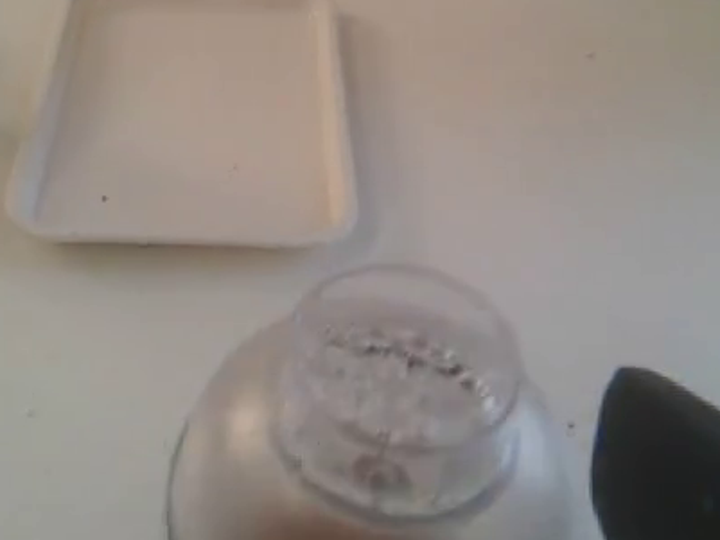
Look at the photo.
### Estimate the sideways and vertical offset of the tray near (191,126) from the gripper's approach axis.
Left 2.1 cm, down 5.8 cm.

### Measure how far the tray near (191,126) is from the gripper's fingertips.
40.8 cm.

